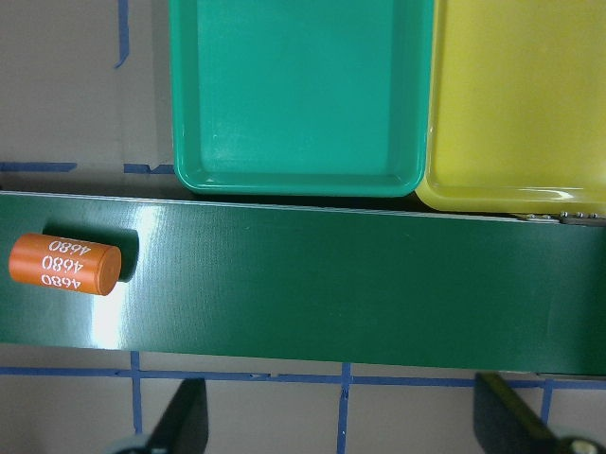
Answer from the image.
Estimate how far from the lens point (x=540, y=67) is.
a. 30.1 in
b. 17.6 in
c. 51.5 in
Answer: b
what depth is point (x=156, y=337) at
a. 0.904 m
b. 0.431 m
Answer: b
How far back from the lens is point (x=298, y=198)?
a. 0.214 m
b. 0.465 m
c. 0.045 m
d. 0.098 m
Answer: b
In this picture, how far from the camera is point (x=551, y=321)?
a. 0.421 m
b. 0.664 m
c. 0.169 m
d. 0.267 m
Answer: a
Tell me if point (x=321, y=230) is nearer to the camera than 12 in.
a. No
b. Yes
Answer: a
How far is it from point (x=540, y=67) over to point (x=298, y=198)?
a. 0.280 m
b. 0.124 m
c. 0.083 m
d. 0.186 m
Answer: a
